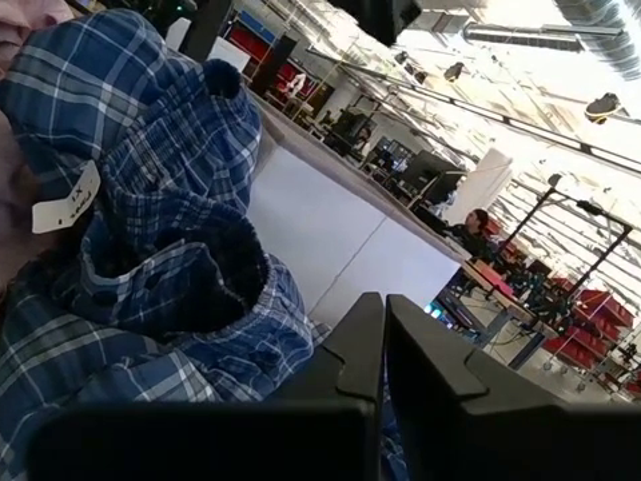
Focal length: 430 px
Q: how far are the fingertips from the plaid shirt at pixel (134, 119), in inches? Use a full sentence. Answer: The separation between the fingertips and the plaid shirt at pixel (134, 119) measures 7.5 in.
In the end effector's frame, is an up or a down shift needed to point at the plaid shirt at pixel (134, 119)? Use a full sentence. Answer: For pointing at the plaid shirt at pixel (134, 119), the required vertical shift in gripper coordinates is up.
